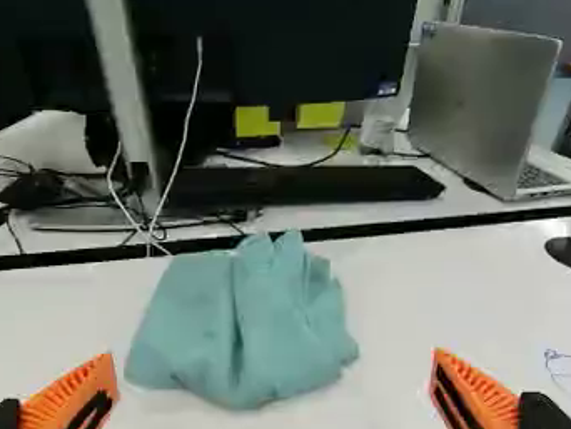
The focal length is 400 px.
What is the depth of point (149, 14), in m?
0.490
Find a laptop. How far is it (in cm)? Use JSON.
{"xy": [481, 84], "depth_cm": 60.9}
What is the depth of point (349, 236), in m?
0.577
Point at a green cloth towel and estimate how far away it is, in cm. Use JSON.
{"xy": [244, 326], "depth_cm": 37.0}
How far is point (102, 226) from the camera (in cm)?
54.7
